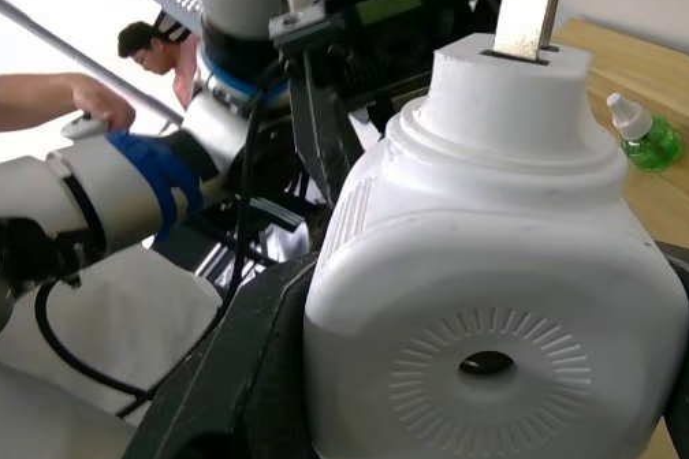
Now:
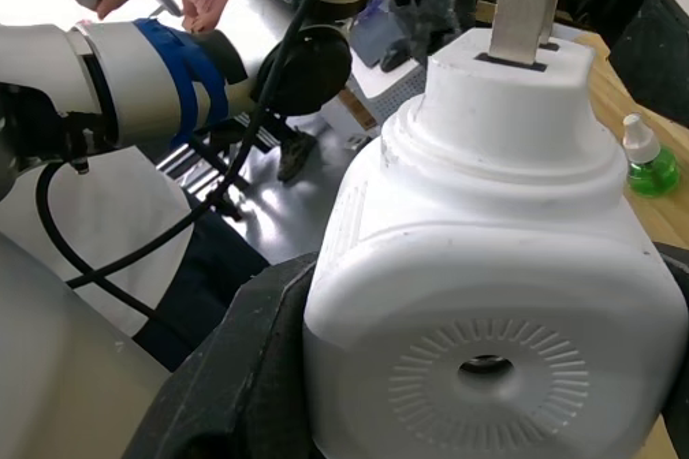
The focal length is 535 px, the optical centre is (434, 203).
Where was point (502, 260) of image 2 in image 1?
moved
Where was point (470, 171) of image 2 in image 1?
moved
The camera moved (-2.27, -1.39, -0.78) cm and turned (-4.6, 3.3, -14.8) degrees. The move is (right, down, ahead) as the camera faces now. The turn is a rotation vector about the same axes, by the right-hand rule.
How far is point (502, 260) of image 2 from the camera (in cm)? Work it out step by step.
In image 1: it moved, so can't triangulate
Depth by eye ≈ 6.5 cm
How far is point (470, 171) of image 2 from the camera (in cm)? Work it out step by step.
In image 1: it moved, so can't triangulate
Depth by eye ≈ 7.0 cm
